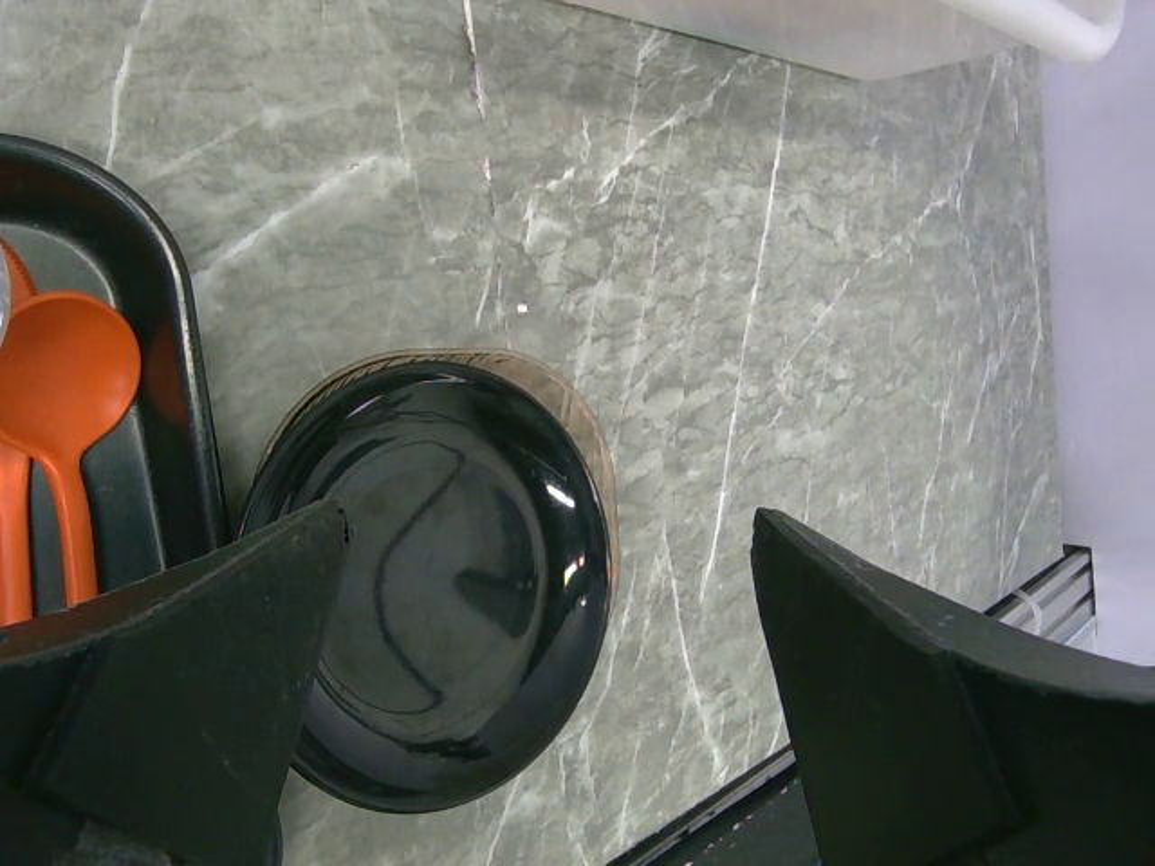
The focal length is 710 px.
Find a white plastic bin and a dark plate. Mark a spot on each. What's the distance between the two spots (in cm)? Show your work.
White plastic bin: at (868, 40), depth ≈ 36.1 cm
Dark plate: at (466, 623), depth ≈ 26.6 cm
Offset across the image ≈ 33.6 cm
Depth offset = 36.1 − 26.6 = 9.5 cm
Distance = √(offset across the image² + depth offset²) = √(33.6² + 9.5²) = 34.9 cm
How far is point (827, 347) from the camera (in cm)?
42.5
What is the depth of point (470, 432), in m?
0.259
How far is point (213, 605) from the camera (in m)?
0.095
